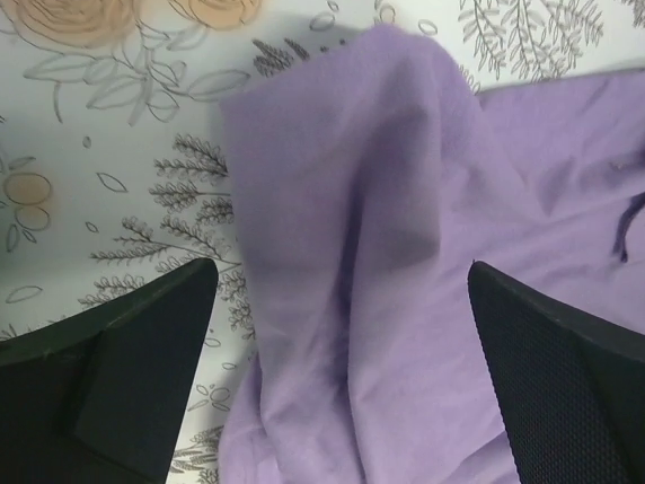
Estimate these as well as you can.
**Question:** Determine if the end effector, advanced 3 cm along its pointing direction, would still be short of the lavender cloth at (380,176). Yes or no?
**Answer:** no

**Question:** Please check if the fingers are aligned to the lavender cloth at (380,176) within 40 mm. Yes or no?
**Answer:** yes

